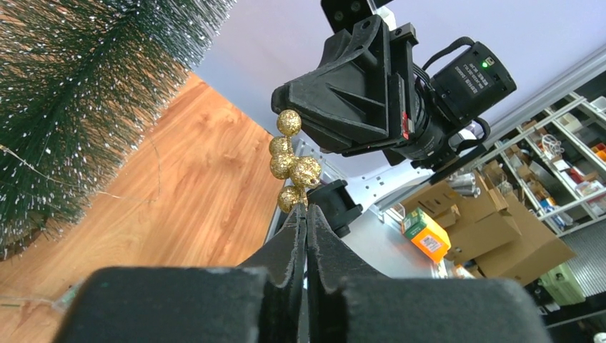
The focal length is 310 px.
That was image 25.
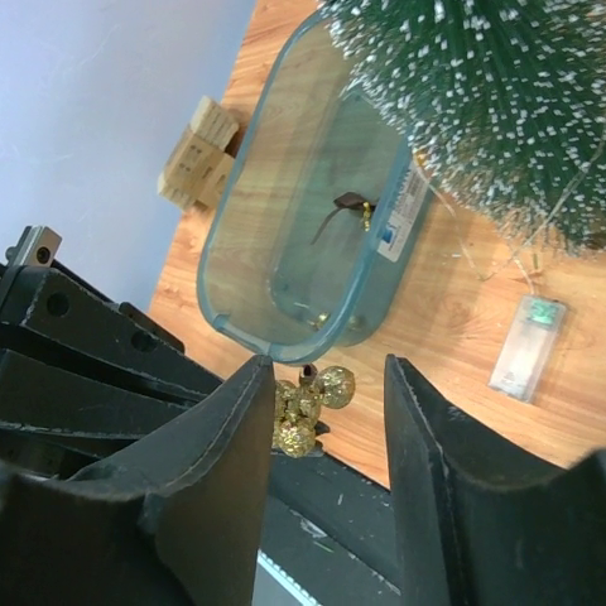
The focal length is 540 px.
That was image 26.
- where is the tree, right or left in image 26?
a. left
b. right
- b. right
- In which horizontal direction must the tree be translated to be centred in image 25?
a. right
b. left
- a. right
